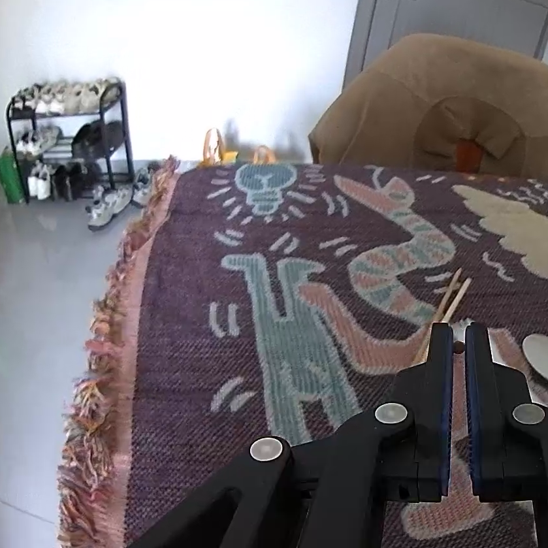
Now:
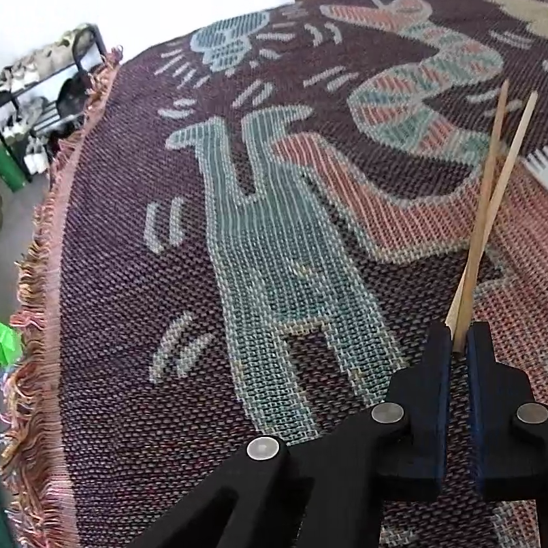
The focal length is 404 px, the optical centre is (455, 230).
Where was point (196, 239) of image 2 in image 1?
[248, 335]
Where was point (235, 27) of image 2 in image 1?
[270, 176]
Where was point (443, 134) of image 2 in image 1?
[406, 302]
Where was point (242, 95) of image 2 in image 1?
[277, 242]
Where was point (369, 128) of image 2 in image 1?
[360, 290]
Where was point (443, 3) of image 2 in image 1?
[423, 191]
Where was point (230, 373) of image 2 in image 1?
[265, 414]
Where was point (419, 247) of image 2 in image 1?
[381, 368]
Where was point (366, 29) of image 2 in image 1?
[365, 208]
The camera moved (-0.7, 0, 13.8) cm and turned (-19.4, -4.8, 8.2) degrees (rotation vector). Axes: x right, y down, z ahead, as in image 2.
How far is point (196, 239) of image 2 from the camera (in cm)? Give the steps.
Same point in image 1: (248, 335)
Lens distortion: too large to triangulate
Estimated depth ≈ 16.2 cm
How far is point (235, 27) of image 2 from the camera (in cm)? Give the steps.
Same point in image 1: (270, 176)
Lens distortion: too large to triangulate
Estimated depth ≈ 29.6 cm
